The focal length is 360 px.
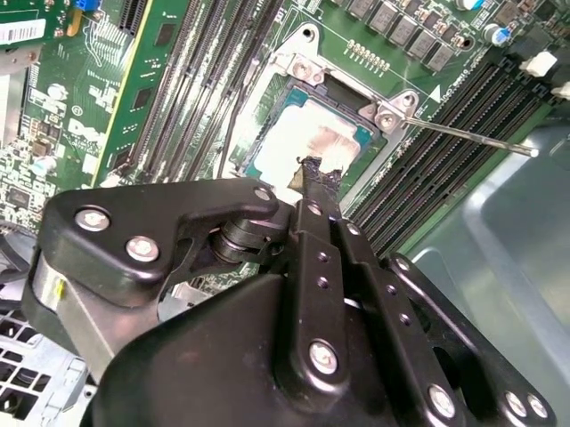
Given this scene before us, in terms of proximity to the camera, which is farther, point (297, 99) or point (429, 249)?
point (429, 249)

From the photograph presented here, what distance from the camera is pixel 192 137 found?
179 millimetres

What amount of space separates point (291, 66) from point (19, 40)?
3.98 inches

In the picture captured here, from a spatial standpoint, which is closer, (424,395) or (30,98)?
(424,395)

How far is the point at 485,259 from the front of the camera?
16.9 cm

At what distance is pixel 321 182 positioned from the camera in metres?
0.153

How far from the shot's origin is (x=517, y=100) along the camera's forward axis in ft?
0.530

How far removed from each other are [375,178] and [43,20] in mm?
159

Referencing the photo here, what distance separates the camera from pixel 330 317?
2.88 inches

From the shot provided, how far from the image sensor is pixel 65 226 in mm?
65

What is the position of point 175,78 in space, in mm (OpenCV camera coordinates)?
(-50, -61, 162)

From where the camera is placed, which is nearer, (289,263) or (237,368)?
(237,368)

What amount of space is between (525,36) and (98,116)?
196mm

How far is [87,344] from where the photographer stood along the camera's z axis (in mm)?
66

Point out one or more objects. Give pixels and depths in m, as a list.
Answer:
- cpu (303, 143): 0.173 m
- locking lever (472, 135): 0.125 m

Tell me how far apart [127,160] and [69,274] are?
125mm

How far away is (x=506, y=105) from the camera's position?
6.36 inches

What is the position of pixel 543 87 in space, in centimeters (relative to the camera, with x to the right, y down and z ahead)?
(10.9, -5.2, 14.7)
